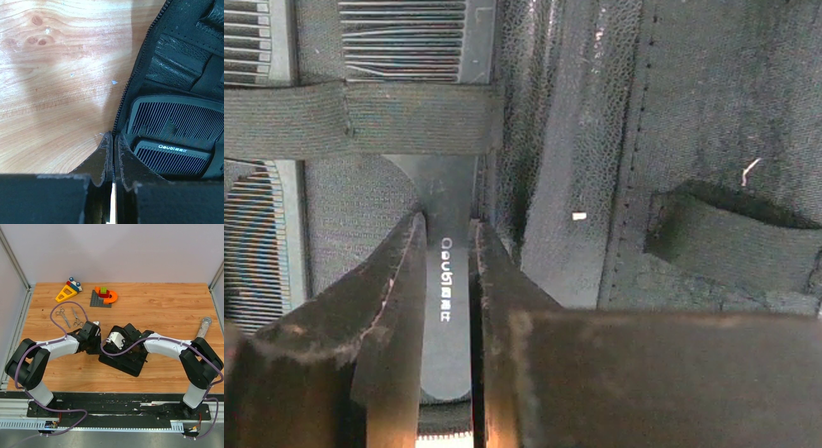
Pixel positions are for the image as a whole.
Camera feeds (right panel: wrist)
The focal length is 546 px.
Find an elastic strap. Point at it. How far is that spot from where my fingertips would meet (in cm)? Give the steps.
Where the fingertips would meet: at (447, 231), depth ≈ 14.9 cm
Elastic strap: at (318, 117), depth ≈ 13.1 cm
Ahead = object depth − fingertip depth = 13.1 − 14.9 = -1.8 cm
Right of the fingertips ≈ -3.0 cm
Down from the fingertips ≈ -2.9 cm
Total distance = √(ahead² + right² + down²) = √((-1.8)² + (-3.0)² + (-2.9)²) = 4.5 cm
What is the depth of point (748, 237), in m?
0.124
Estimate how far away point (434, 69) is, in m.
0.128
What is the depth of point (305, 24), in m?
0.123
